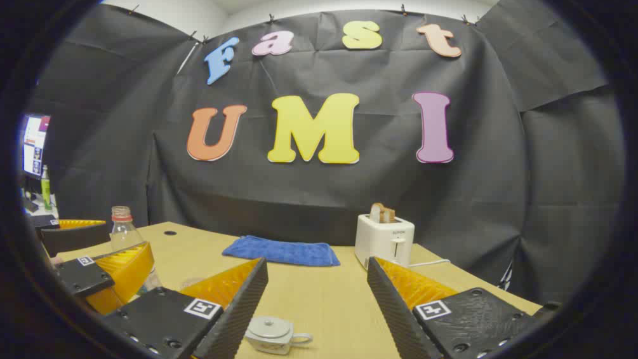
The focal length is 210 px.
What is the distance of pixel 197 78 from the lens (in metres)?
0.917

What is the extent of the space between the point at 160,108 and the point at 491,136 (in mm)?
1747

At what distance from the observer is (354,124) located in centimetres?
71.5

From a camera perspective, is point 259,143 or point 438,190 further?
point 259,143

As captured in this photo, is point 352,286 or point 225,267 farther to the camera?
point 225,267

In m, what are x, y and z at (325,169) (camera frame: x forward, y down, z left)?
(0.733, -0.042, -0.023)

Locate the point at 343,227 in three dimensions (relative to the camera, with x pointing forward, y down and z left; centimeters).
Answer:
(72.2, 20.3, -8.8)

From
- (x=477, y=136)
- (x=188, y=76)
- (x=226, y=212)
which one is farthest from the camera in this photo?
(x=188, y=76)

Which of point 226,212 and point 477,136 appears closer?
point 477,136

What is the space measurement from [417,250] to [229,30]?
187.5 centimetres

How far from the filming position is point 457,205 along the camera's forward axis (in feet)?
2.050

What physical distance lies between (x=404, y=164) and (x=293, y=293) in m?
0.573

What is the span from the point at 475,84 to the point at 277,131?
90.7 cm

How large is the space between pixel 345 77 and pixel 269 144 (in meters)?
0.454

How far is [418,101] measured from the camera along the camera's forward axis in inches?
25.12

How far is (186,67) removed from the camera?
95.0cm

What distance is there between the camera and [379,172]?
68.6 cm

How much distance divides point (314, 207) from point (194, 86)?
41.36 inches

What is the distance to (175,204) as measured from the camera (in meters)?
0.847

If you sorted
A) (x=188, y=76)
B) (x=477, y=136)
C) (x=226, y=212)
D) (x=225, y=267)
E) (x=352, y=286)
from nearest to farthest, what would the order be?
(x=352, y=286), (x=225, y=267), (x=477, y=136), (x=226, y=212), (x=188, y=76)

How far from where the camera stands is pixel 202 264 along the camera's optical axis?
456mm

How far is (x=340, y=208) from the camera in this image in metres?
0.713

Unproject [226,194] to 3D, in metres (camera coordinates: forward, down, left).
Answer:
(0.777, 0.075, 0.383)
